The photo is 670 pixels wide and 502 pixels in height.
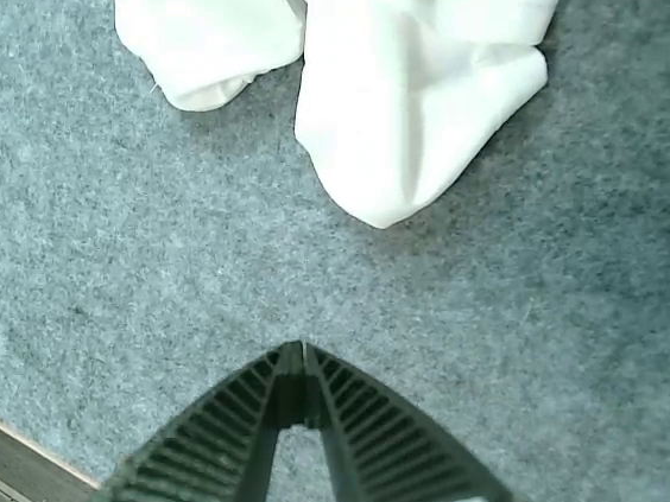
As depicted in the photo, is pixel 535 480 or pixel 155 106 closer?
pixel 535 480

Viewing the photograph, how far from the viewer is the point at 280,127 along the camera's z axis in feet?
0.694

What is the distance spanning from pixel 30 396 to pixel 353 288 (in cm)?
18.3

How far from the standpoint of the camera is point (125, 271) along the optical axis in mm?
243

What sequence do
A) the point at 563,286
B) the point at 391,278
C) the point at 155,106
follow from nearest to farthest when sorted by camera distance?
the point at 563,286 → the point at 391,278 → the point at 155,106

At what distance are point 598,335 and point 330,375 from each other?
0.103 meters

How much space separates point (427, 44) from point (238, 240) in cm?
10.6

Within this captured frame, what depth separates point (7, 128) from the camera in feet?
0.859

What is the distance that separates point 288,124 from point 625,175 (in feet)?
0.393

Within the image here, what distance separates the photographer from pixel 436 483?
84 millimetres

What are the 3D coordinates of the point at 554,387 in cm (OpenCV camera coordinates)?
(7.5, 4.7, 18.2)

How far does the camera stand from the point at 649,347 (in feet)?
0.563

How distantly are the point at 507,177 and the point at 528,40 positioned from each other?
0.043m

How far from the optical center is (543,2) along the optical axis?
16.4cm

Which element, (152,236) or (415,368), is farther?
(152,236)

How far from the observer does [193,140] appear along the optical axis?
0.226 meters

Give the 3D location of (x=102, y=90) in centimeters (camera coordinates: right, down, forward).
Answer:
(-10.3, -7.1, 24.0)

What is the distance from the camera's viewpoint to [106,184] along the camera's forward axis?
24.4cm

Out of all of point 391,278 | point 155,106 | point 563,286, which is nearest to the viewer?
point 563,286

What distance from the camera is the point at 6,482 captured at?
49.77 inches

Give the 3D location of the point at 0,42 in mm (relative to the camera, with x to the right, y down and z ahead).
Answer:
(-160, -100, 259)

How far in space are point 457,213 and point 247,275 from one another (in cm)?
8.9
